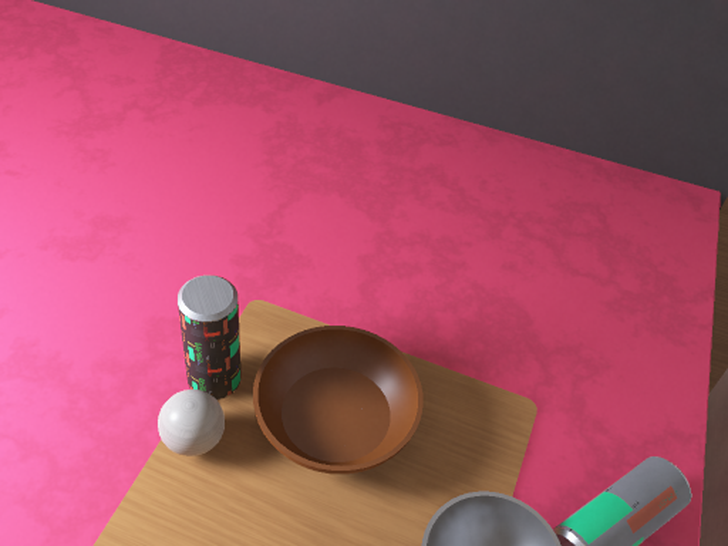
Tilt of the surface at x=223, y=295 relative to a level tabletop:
0°
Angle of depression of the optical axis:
49°
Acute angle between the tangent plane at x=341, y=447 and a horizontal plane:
0°
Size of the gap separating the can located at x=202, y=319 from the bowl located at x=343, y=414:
2.1 cm
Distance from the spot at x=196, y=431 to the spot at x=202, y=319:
10.3 cm
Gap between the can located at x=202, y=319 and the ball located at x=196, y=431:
1.3 cm
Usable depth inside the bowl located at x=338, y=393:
3.5 cm
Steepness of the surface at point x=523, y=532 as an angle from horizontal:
61°
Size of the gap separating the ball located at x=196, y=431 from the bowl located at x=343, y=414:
2.8 cm
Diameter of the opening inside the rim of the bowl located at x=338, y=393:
15.1 cm
